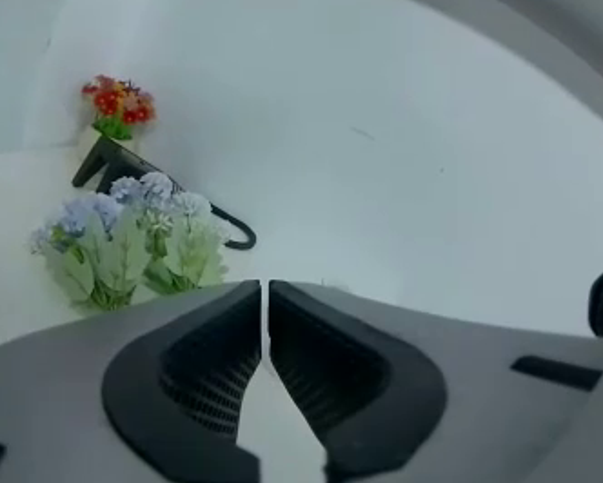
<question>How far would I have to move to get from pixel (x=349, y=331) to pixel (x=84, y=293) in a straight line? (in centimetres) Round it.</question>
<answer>27cm</answer>
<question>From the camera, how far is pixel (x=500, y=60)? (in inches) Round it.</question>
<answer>16in</answer>
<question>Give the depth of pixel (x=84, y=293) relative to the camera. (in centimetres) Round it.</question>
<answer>23cm</answer>
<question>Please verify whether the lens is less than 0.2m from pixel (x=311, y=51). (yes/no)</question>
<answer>no</answer>
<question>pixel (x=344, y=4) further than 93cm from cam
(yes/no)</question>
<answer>no</answer>
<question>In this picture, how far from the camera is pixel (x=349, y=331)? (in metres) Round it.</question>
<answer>0.08m</answer>
